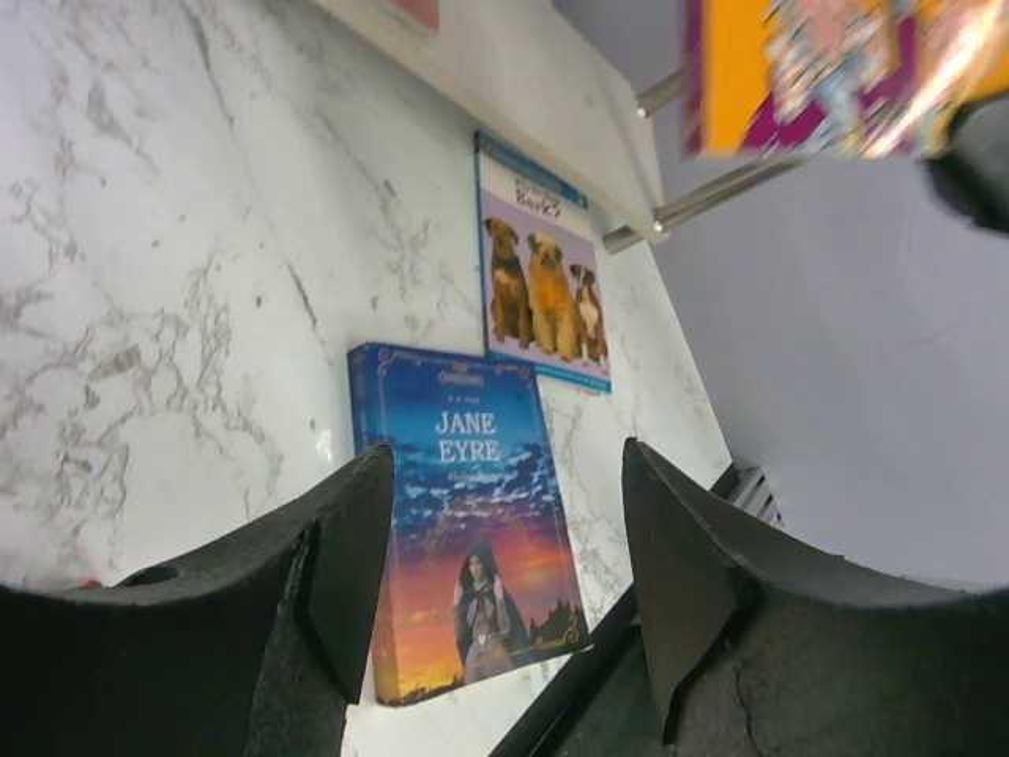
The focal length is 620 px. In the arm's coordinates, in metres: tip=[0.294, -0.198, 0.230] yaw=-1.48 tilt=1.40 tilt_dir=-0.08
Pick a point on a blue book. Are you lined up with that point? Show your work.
Blue book: at (481, 598)
Spot straight below the gripper: (179, 567)
Gap right in the image ≈ 0.173 m
Gap up in the image ≈ -0.002 m
Image right, in the arm's axes = (cos(yaw), sin(yaw)) = (cos(-1.48), sin(-1.48)) = (0.091, -0.996)
Image up, in the arm's axes = (-sin(yaw), cos(yaw)) = (0.996, 0.091)
Move = gap right × image right + gap up × image up = 0.173 × (0.091, -0.996) + (-0.002) × (0.996, 0.091) = (0.014, -0.172) m
Target = tip + move = (0.294, -0.198) + (0.014, -0.172) = (0.308, -0.370) m
Distance to move = √(0.014² + (-0.172)²) = 0.173 m
Lined up (within 0.02 m)? 0.173 ≥ 0.02, so no
